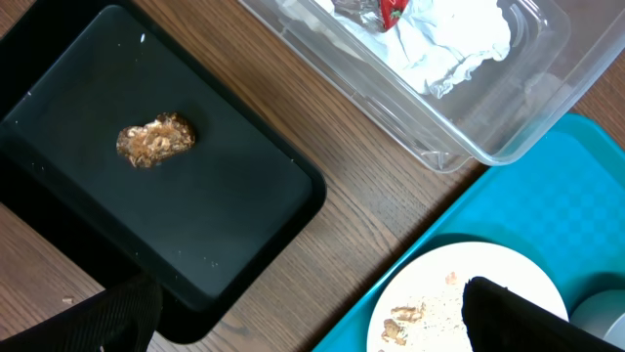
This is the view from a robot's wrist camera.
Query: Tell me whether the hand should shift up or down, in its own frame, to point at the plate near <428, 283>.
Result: down
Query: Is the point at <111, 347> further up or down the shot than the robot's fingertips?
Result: down
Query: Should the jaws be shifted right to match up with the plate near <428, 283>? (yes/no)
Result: yes
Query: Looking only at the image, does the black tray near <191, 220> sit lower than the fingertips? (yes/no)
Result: no
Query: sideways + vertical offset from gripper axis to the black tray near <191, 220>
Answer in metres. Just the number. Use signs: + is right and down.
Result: [-0.112, 0.093]
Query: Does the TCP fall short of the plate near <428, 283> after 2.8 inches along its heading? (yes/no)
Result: yes
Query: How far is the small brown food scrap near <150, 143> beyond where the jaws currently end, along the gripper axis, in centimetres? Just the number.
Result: 18.0
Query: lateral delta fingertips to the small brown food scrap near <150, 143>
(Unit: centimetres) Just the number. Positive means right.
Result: -13.6
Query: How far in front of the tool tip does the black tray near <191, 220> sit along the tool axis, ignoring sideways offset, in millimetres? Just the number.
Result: 175
